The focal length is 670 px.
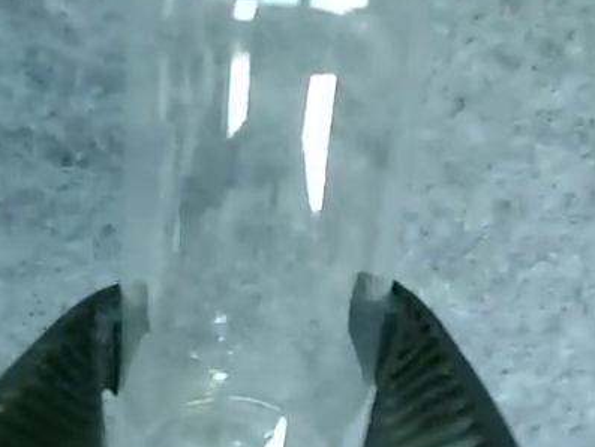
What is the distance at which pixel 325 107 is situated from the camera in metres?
0.127

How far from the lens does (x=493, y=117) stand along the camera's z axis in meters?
0.142

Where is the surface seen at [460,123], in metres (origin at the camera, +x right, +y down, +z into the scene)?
(0.034, -0.021, 0.141)

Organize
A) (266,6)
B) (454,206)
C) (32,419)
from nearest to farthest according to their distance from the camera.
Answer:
(32,419)
(266,6)
(454,206)

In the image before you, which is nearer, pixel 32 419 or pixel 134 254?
pixel 32 419

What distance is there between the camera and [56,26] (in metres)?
0.123

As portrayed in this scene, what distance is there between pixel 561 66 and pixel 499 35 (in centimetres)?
1.5

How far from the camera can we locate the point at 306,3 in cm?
12.1

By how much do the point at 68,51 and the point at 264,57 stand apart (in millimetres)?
38

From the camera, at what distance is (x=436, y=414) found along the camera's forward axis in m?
0.094

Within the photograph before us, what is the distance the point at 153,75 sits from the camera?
12.6cm

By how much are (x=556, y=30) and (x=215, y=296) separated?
88mm

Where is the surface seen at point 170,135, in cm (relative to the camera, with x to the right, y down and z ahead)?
(-2.4, -1.7, 12.7)

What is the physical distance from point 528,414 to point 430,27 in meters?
0.093

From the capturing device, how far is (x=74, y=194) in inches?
5.25

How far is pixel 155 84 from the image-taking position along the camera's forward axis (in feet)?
0.415

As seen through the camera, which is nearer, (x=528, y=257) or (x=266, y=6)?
(x=266, y=6)
